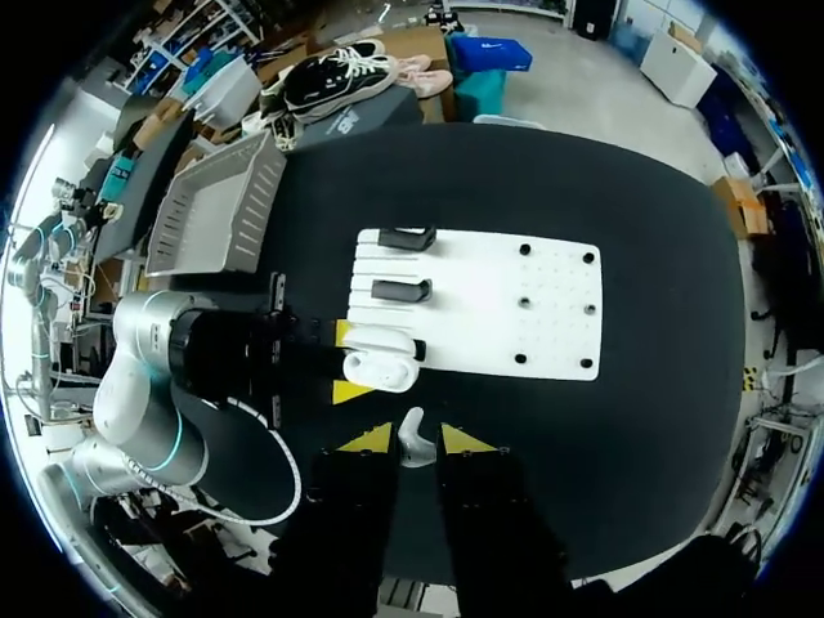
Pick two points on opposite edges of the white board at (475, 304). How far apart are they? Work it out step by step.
Actual size ≈ 15.9 cm
Edges: (470, 373), (482, 233)
Size in pixels = √((482 − 470)² + (373 − 233)²) = 141 px
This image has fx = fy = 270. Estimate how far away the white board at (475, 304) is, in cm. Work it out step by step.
Distance from the camera = focal length × actual size ÷ size in pixels = 270 × 15.9 ÷ 141 = 30.4 cm
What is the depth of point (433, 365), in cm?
29.6
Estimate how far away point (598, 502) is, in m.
0.25
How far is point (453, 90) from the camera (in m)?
0.80
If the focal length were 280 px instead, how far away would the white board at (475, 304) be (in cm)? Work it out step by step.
Distance from the camera = focal length × actual size ÷ size in pixels = 280 × 15.9 ÷ 141 = 31.6 cm
